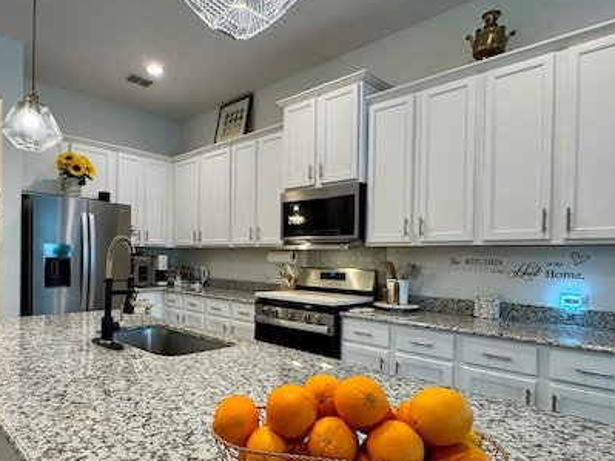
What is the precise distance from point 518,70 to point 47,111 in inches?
99.6

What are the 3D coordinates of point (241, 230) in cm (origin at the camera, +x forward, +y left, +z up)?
(398, 67, -1)

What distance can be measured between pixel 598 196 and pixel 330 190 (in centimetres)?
153

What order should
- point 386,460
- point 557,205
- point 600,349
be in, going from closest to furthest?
point 386,460 < point 600,349 < point 557,205

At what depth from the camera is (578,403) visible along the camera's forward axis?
6.70 feet

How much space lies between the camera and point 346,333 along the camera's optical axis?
272 cm

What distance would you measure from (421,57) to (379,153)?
0.79m

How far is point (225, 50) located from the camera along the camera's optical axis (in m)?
3.42

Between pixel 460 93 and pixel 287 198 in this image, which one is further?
pixel 287 198

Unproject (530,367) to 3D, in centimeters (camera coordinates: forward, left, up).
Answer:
(215, -104, -67)

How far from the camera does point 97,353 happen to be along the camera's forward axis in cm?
131

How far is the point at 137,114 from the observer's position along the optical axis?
4743mm

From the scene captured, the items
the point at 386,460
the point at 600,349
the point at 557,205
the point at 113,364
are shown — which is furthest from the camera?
the point at 557,205

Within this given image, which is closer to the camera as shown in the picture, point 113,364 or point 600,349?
point 113,364

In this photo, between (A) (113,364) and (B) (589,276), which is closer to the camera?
(A) (113,364)

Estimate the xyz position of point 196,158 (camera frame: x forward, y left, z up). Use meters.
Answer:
(4.45, 1.24, 0.79)

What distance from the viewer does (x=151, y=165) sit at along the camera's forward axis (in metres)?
4.48

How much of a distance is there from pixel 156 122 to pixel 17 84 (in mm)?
1977

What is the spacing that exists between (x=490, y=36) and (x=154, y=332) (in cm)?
255

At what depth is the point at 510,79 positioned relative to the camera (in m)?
2.59

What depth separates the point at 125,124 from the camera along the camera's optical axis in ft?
15.2

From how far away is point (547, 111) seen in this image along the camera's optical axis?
8.09 feet

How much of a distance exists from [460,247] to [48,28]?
3.35 meters
